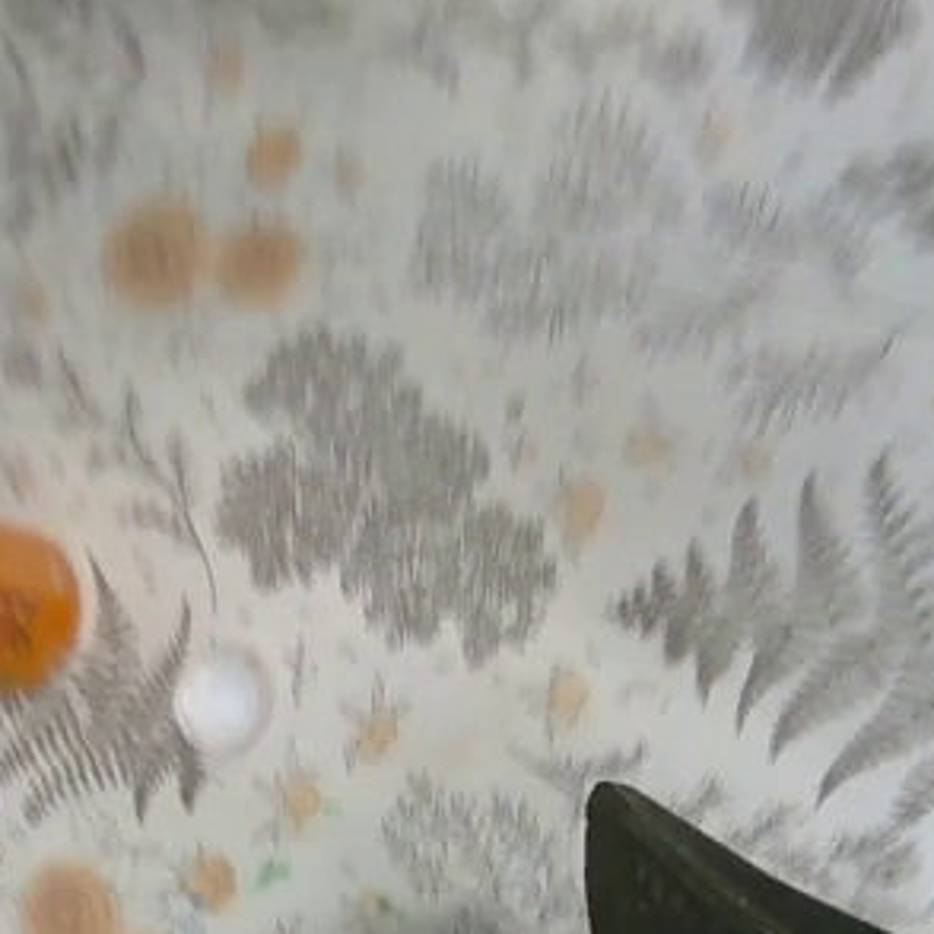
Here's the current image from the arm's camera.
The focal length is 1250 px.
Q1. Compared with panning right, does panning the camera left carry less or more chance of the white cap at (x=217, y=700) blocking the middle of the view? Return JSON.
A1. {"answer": "more"}

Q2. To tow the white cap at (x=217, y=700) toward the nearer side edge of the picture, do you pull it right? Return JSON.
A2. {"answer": "no"}

